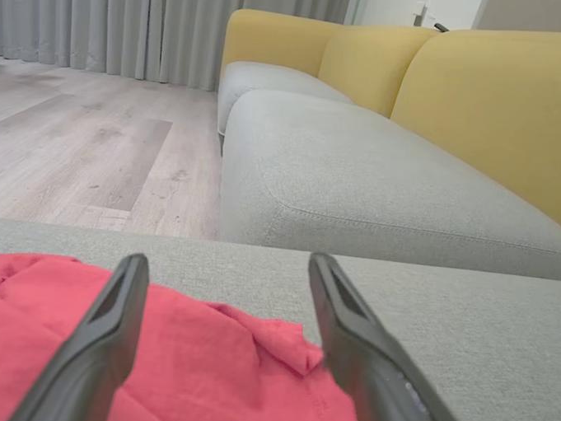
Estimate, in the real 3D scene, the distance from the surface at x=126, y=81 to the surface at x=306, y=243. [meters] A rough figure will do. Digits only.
3.1

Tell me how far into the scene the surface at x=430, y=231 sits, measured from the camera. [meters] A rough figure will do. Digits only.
0.6

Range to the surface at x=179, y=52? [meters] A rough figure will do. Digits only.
3.4

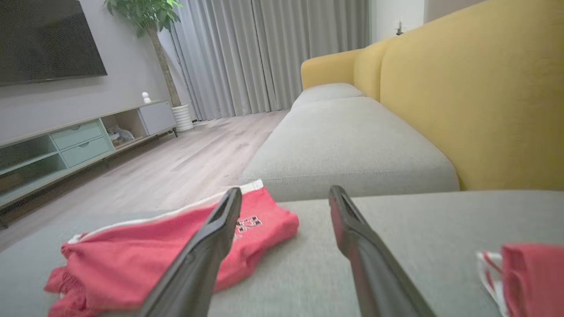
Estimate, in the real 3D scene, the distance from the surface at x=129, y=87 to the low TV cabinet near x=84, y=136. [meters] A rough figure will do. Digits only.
1.1

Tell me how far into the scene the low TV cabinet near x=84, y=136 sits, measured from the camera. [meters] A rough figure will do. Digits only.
1.8

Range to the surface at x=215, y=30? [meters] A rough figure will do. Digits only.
3.3

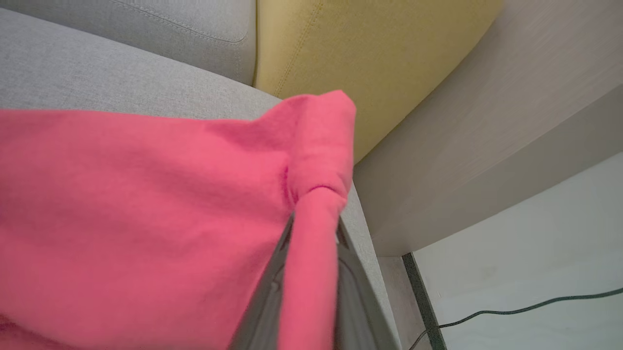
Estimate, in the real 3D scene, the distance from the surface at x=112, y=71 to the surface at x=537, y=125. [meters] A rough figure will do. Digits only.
0.5

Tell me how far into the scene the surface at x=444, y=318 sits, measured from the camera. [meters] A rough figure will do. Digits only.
0.7

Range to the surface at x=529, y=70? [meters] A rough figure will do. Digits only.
0.4

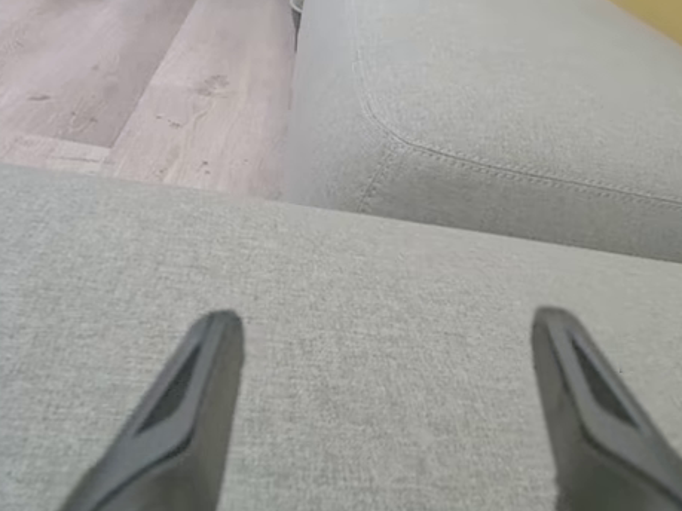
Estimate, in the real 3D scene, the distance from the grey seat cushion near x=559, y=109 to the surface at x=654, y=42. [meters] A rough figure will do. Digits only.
0.5

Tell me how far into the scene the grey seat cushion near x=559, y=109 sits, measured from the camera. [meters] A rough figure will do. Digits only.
0.6

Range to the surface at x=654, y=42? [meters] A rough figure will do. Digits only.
1.0

